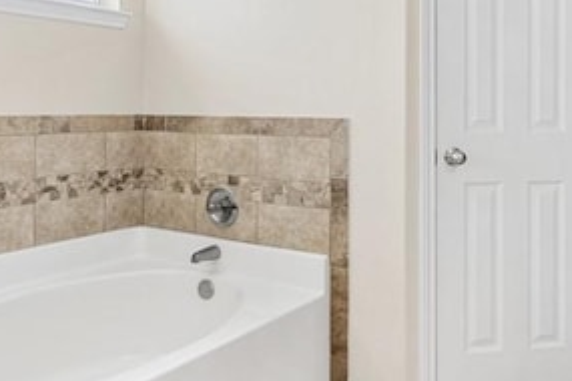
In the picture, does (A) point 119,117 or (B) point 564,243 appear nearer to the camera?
(B) point 564,243

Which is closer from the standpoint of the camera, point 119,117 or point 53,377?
point 53,377

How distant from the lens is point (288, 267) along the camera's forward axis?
254cm

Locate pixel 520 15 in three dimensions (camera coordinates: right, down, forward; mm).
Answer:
(834, -627, 2276)

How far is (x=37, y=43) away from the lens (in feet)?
8.00

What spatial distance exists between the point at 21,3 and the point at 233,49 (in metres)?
0.83

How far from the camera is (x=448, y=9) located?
7.36 feet

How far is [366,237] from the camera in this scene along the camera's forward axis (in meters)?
2.39

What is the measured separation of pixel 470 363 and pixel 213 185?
121 centimetres

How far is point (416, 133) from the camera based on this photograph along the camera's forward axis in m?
2.27

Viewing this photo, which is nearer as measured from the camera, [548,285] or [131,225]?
[548,285]

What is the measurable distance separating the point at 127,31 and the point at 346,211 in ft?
4.16

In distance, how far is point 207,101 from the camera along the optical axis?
274cm

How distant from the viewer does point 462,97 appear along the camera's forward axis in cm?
228

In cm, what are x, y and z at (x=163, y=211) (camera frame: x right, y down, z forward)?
(-55, 9, 292)

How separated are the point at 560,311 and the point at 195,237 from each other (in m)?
1.46

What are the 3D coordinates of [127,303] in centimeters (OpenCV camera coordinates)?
(-63, 45, 263)

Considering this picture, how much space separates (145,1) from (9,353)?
1.57 m

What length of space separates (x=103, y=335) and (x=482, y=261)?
1.46 meters

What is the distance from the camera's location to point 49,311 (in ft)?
7.91

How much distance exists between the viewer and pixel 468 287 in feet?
7.80
